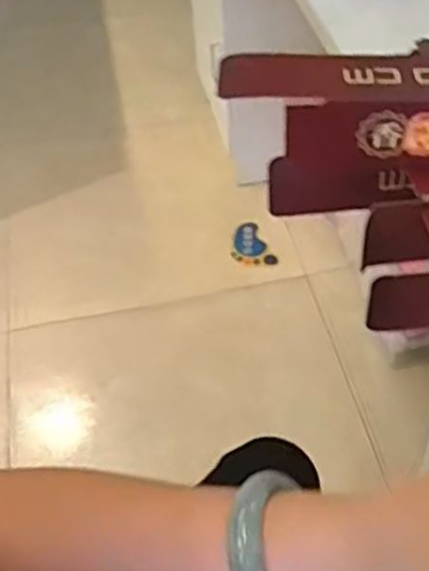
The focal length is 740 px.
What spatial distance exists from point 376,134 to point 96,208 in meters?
1.356

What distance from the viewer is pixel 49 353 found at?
151.6 centimetres

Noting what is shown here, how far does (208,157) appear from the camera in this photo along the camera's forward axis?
1.925 meters

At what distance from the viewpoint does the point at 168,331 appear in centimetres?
152.5

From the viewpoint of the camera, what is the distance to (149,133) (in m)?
2.040

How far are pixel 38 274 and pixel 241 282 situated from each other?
0.429m

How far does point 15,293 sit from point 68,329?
138mm

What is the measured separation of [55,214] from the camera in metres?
1.778

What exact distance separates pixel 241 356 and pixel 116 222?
0.480 m

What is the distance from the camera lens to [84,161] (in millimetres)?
1958

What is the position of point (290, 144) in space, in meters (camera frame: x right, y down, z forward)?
(0.055, -0.102, 0.524)

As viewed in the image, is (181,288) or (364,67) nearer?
(364,67)

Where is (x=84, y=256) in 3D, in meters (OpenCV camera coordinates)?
(-0.284, -0.067, 1.655)

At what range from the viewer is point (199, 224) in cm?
172.7

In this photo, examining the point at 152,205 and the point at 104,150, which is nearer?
the point at 152,205

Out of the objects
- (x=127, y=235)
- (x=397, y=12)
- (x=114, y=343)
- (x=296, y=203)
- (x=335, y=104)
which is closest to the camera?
(x=335, y=104)

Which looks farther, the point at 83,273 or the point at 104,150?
the point at 104,150

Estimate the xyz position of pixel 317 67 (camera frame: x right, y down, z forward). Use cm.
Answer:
(7.3, -15.5, 51.0)

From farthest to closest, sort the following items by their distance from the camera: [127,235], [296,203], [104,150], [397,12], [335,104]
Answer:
[104,150], [127,235], [397,12], [296,203], [335,104]

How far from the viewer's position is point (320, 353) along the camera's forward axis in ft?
4.806

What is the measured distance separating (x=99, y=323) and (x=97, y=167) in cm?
56.0

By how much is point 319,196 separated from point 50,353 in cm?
104.4

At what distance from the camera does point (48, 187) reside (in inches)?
76.45
